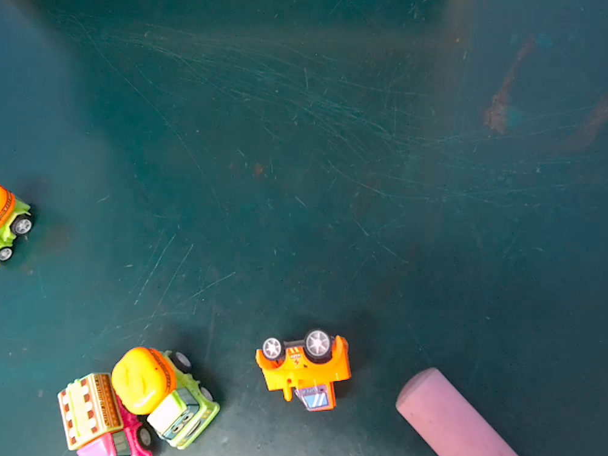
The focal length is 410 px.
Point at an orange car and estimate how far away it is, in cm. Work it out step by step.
Position in the image: (303, 367)
Opposite edges: (264, 375), (350, 366)
Span in pixels = √((350 − 264)² + (375 − 366)²) = 86 px
Actual span ≈ 4.1 cm
Distance = focal length × actual span / span in pixels = 410 × 4.1 / 86 = 19.5 cm
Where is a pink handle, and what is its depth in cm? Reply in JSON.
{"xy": [441, 415], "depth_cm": 17.4}
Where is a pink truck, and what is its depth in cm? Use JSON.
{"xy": [109, 438], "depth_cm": 20.6}
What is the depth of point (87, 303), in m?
0.265
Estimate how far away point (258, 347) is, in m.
0.228
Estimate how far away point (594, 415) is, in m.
0.180
